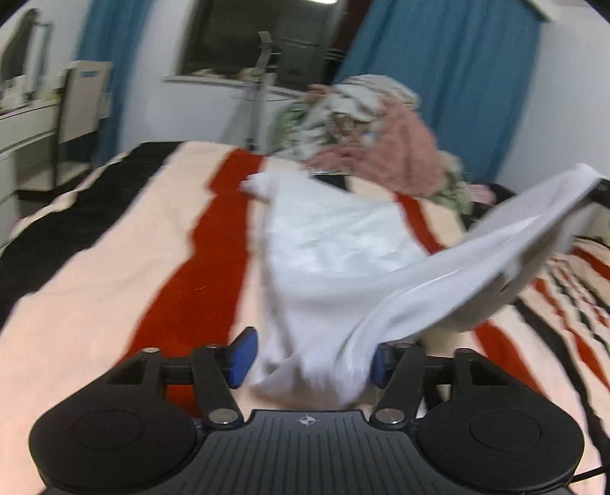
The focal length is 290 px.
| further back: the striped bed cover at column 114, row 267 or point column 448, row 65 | Point column 448, row 65 |
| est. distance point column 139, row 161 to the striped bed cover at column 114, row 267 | 12.0 inches |
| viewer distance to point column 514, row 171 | 65.1 inches |
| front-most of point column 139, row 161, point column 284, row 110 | Point column 139, row 161 |
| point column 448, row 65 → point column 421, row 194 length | 42.1 inches |
